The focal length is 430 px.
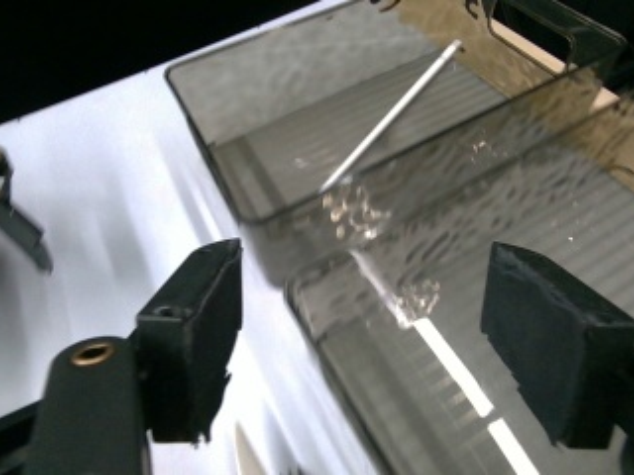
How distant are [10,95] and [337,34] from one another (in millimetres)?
1017

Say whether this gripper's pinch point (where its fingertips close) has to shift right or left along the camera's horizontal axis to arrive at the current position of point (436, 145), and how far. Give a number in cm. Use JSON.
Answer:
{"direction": "right", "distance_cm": 5.6}

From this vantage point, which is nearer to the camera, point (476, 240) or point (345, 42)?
point (476, 240)

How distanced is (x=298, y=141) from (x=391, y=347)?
184 mm

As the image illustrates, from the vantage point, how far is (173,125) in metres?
0.38

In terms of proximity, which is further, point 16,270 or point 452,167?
point 16,270

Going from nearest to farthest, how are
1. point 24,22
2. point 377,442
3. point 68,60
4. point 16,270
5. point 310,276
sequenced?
point 310,276 < point 377,442 < point 16,270 < point 24,22 < point 68,60

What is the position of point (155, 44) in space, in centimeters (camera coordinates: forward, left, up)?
(110.4, 41.5, 49.7)

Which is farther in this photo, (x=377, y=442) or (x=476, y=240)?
(x=476, y=240)

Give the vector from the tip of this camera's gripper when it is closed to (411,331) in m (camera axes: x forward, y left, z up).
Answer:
(0.137, -0.045, -0.048)

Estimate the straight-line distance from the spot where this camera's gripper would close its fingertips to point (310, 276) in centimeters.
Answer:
8.6

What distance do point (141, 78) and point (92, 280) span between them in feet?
0.74

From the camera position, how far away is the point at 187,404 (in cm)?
6.9

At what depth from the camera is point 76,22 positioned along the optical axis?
978 millimetres

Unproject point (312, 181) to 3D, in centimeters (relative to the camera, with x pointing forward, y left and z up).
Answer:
(32.5, 0.4, 4.3)

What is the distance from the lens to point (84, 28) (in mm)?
995

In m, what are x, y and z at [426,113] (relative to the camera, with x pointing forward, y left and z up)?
(0.351, -0.090, 0.101)

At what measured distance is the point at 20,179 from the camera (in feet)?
1.19

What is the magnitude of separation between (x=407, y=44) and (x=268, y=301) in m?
0.26

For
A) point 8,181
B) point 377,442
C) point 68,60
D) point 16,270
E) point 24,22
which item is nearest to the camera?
point 377,442

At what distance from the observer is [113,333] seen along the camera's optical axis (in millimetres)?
278

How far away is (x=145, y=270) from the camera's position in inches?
11.74

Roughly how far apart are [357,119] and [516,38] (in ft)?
0.46

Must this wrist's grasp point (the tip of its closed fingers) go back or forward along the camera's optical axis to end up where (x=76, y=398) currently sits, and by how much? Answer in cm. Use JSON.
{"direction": "back", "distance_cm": 5.6}

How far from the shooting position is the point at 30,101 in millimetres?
1046

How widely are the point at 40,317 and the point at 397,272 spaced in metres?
0.24

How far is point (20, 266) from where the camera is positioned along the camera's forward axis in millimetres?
313
